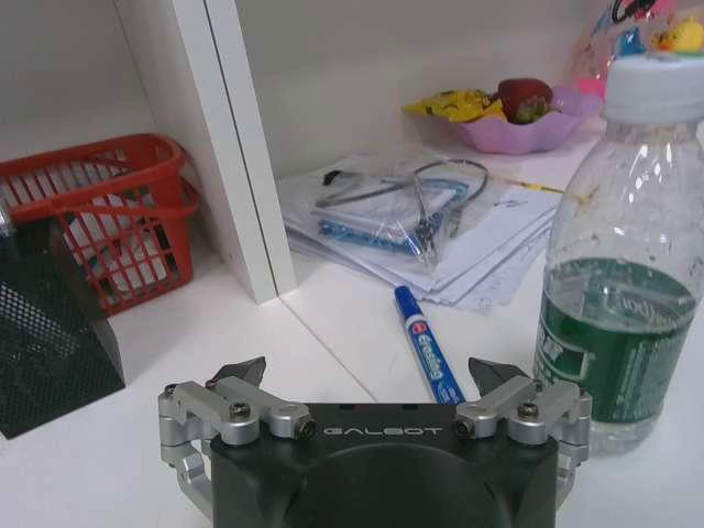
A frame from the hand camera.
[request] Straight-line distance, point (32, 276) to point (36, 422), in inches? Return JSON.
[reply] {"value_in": 4}
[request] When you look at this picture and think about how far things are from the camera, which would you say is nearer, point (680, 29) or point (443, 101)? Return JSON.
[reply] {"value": "point (443, 101)"}
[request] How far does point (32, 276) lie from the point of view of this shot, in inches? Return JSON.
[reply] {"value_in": 9}
